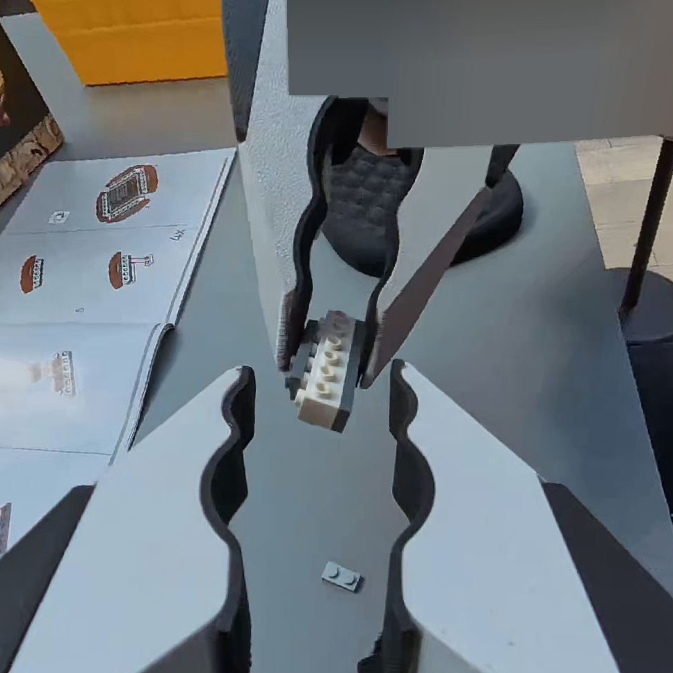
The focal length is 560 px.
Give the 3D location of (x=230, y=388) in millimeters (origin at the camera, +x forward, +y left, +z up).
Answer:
(120, 23, -12)

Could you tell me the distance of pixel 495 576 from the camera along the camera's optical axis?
7.3cm

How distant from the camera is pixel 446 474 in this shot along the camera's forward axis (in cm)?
9.4

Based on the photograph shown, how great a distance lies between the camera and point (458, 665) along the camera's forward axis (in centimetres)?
6.1

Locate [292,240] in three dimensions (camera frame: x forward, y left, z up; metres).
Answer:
(0.162, 0.013, 0.025)

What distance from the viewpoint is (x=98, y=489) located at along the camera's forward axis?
8.9cm

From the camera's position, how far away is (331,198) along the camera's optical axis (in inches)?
15.42

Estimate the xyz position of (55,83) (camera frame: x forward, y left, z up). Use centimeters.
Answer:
(63.1, 29.6, 25.8)

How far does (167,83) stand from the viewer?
592 millimetres

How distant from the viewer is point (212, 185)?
457 millimetres

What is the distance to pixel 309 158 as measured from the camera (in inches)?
6.42

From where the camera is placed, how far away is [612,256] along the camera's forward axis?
1387 mm
